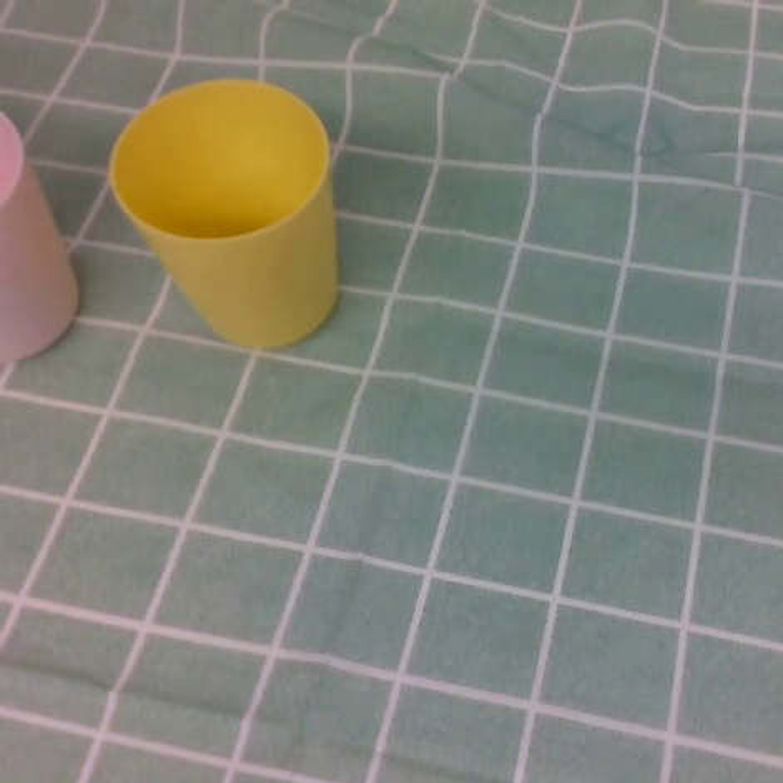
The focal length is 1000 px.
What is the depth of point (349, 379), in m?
0.418
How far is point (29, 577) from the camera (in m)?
0.374
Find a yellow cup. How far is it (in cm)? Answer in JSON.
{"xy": [228, 208], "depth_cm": 41.9}
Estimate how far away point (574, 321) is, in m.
0.435
